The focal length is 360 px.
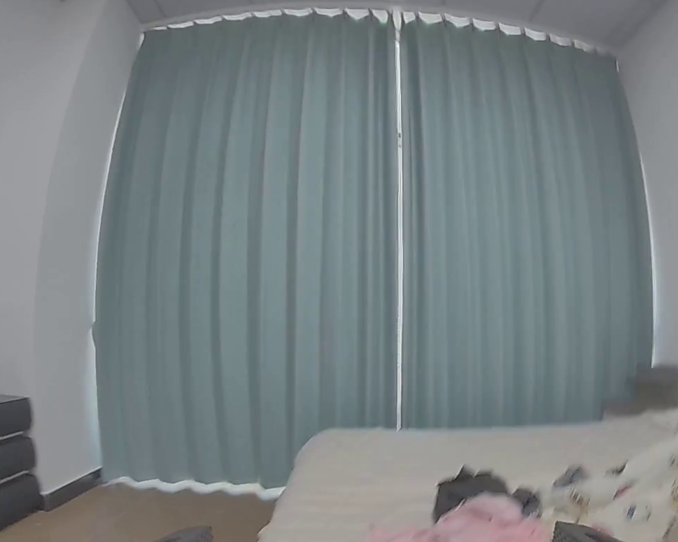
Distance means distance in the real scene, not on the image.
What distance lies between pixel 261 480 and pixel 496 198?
1972 mm

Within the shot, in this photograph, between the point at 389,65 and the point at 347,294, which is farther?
the point at 389,65

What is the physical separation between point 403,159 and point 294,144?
59.1 centimetres

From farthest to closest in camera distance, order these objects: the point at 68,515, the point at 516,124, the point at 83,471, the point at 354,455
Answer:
1. the point at 516,124
2. the point at 83,471
3. the point at 68,515
4. the point at 354,455

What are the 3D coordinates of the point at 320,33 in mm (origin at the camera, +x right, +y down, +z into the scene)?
(-140, -1508, 2166)

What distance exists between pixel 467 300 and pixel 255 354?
1.117m

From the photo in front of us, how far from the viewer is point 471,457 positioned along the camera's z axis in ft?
3.365

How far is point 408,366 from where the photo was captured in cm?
173.1

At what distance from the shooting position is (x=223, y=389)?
1766 millimetres

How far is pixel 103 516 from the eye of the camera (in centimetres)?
126.8

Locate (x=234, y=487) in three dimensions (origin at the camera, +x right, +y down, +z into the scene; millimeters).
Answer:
(-595, 1131, 1687)

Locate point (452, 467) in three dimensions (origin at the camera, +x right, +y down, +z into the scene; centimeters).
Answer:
(33.5, 57.8, 93.3)

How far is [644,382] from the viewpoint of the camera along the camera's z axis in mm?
1621

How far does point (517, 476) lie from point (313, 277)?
4.301 feet

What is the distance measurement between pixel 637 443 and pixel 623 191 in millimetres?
1641

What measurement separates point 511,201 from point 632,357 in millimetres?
1197

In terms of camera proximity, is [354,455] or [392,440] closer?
[354,455]

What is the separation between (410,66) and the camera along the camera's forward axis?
6.852 feet

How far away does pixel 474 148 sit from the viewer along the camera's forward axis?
1.962 metres

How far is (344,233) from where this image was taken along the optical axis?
73.82 inches

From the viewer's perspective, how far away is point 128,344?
183.9 cm

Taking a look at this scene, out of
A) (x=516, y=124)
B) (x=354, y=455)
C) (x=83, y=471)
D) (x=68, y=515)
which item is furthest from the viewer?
(x=516, y=124)
